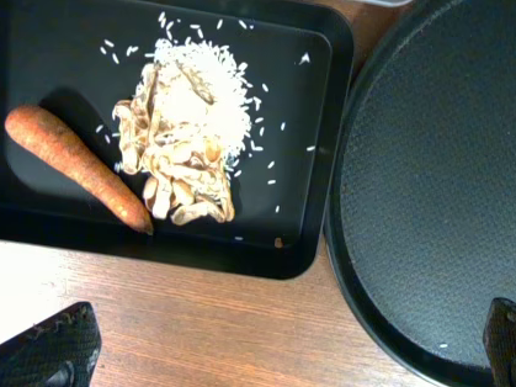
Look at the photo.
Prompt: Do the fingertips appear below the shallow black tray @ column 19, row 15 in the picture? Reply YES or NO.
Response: YES

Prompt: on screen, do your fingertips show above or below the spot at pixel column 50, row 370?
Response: above

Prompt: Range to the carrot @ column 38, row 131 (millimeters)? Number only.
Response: 268

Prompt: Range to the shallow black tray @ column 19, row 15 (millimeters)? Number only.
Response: 280

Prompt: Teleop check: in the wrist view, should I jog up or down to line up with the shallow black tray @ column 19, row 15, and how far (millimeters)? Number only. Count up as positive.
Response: +54

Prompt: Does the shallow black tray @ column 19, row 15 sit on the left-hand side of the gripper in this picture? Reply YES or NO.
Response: YES

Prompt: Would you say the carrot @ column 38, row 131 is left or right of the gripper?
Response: left

